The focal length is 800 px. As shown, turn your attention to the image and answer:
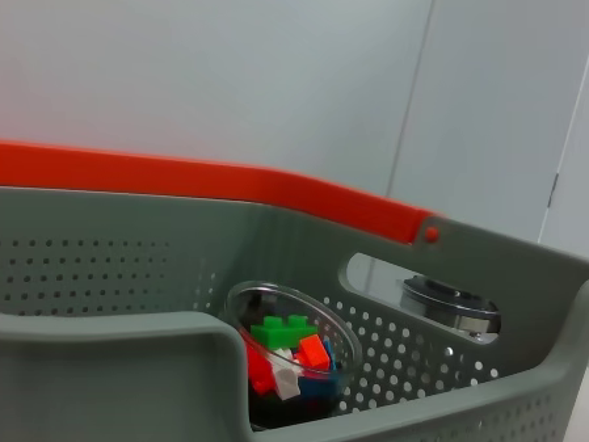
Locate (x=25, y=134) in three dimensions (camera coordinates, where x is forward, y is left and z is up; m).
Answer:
(0.428, 0.146, 0.047)

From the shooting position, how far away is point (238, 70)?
20.79 inches

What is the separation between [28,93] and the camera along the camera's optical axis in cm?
42.1

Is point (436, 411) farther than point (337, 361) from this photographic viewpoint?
No

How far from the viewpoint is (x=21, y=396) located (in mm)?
160

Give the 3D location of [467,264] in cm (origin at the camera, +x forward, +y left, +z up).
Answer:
(46.2, -9.8, -2.5)

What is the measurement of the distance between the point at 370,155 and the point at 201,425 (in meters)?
0.489

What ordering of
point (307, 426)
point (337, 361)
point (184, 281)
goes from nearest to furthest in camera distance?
point (307, 426) < point (337, 361) < point (184, 281)

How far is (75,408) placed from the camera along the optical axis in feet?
0.552

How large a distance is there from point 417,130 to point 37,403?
575 millimetres

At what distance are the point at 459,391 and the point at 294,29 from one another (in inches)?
13.34

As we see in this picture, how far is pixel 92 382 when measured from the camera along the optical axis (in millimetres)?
169

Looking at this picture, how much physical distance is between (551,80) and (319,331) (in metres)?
0.576

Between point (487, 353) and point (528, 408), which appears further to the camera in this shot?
point (487, 353)

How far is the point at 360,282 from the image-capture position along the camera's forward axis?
0.701m

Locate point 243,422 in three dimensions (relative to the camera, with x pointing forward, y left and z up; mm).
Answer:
(197, 13, -50)

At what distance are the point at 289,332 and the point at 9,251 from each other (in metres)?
0.155

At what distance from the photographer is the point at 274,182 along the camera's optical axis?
53.4 centimetres

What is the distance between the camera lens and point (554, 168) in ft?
3.217

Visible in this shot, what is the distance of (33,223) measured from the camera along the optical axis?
423 mm

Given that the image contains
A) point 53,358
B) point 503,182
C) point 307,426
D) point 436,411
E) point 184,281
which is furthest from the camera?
point 503,182

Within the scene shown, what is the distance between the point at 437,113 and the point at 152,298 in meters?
0.342

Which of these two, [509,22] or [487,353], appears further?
[509,22]
